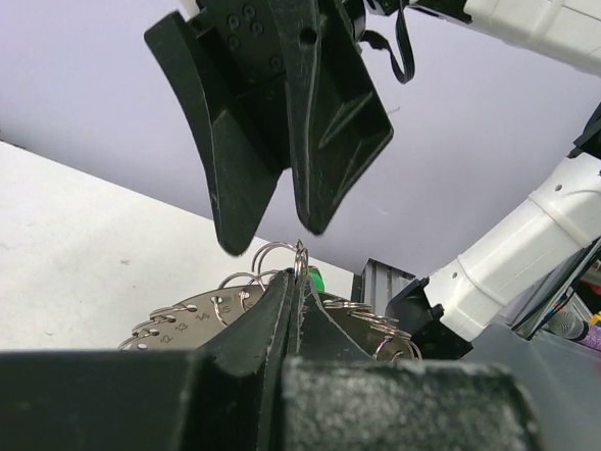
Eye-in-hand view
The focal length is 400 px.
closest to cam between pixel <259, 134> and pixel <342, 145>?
Pixel <342, 145>
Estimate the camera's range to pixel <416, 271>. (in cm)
About 74.1 cm
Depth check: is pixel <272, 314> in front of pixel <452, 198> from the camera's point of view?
Yes
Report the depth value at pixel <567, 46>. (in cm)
About 26.8 cm
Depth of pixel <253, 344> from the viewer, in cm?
About 8.2 cm
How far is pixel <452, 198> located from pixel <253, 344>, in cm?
About 64.8 cm
